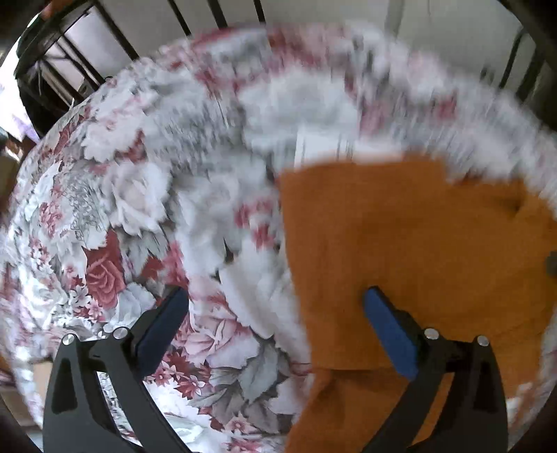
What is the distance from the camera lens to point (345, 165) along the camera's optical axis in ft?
0.41

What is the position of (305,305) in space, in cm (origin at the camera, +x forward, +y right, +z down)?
(11.5, 1.6, 4.3)

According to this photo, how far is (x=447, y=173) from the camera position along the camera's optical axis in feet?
0.37

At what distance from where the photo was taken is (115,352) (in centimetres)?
5.1

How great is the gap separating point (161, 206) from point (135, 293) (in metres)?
0.07

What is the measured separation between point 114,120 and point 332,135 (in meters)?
0.20

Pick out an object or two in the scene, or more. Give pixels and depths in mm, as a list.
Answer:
- orange knit garment (418, 251): 107 mm
- floral tablecloth (146, 216): 132 mm
- white paper tag (317, 146): 135 mm

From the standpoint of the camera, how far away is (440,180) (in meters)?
0.11

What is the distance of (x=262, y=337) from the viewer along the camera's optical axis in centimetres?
11.8

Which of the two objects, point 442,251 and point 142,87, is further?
point 142,87

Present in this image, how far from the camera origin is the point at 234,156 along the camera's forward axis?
142mm

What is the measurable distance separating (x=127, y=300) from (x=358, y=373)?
0.17 meters

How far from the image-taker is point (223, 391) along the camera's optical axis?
114 millimetres

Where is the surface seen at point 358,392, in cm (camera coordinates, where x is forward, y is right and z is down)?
(10.0, 5.0, 10.2)

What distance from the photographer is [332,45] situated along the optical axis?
0.13 m

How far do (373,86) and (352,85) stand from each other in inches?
0.66
